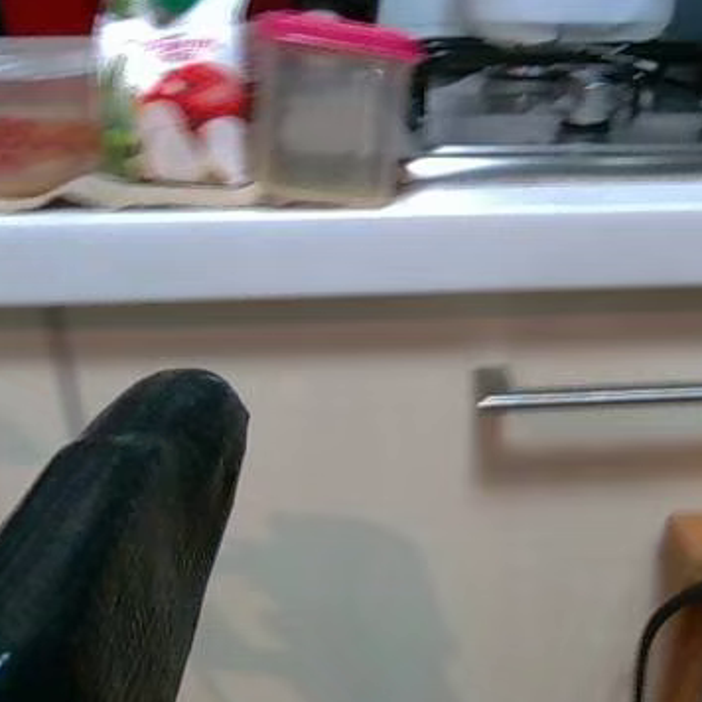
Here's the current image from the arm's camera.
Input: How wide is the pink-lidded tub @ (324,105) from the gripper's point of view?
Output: 6.3 cm
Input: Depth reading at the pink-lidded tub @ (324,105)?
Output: 30.9 cm
